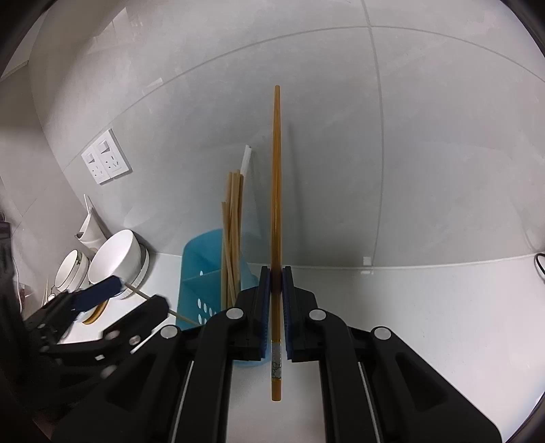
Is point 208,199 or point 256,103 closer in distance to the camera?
point 256,103

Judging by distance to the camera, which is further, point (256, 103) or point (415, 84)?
point (256, 103)

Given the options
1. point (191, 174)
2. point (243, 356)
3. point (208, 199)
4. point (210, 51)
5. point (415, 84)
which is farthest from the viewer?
point (208, 199)

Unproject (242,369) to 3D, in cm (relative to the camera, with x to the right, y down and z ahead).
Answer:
(-5.0, 20.9, 23.9)

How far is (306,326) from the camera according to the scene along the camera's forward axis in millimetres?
73

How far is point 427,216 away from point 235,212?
9.13 inches

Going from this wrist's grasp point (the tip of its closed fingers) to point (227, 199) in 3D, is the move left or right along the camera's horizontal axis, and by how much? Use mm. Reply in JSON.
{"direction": "left", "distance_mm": 55}

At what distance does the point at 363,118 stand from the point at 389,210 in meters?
0.117

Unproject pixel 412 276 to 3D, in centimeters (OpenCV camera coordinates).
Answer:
(21.3, 8.6, 27.5)

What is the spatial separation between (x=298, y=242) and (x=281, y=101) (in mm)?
198

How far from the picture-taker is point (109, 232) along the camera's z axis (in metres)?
0.503

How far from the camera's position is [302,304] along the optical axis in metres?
0.085

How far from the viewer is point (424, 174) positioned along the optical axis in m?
0.184

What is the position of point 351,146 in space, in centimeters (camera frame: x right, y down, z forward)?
(7.3, -7.5, 19.0)

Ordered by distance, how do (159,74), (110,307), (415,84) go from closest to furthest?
(415,84) < (159,74) < (110,307)

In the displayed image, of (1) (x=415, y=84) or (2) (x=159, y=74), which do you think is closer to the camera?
(1) (x=415, y=84)

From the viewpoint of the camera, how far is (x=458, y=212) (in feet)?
0.644

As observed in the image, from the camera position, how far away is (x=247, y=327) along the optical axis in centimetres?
7.3

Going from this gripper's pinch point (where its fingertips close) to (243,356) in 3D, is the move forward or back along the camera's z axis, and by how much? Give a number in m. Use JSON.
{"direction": "back", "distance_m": 0.065}

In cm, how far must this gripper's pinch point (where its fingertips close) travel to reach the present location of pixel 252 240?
20.6

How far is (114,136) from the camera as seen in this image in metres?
0.243

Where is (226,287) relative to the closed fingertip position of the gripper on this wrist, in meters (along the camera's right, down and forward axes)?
(-0.058, 0.037, 0.091)

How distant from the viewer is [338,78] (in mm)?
147

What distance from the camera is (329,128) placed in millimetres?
184

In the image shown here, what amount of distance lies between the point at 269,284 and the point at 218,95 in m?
0.188

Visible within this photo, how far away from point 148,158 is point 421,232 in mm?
407

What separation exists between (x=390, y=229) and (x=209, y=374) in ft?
0.868
